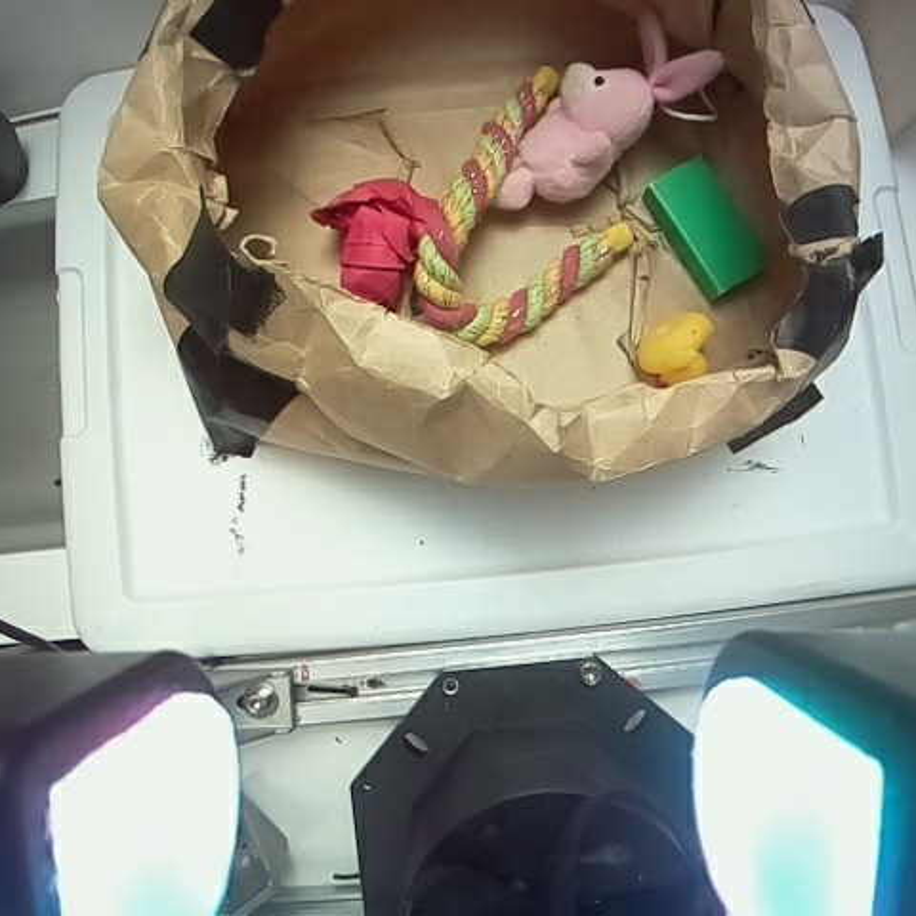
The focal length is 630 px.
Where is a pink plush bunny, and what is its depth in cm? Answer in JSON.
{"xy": [598, 115], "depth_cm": 25.6}
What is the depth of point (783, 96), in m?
0.200
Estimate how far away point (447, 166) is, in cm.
29.9
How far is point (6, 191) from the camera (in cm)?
32.2
